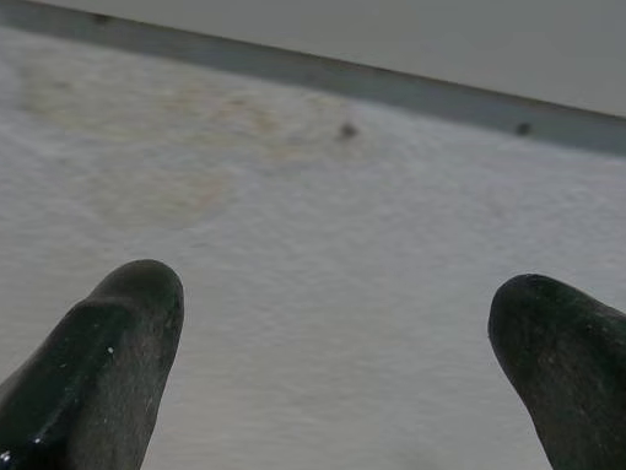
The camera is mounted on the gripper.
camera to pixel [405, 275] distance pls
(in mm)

182

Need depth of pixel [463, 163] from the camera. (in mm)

160

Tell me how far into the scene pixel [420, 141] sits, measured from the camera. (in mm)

154

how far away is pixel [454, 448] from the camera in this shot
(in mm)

253

